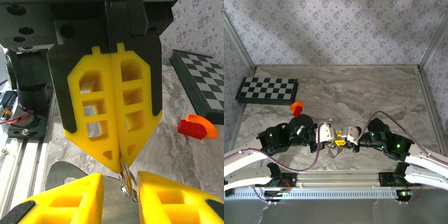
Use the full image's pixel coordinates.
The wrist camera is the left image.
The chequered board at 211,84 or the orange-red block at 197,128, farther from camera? chequered board
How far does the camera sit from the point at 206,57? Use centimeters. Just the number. 73.0
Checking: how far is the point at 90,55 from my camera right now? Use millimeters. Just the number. 80
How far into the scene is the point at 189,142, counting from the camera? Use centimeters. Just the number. 43.9
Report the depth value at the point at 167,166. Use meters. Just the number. 0.383
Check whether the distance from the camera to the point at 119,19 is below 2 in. No.
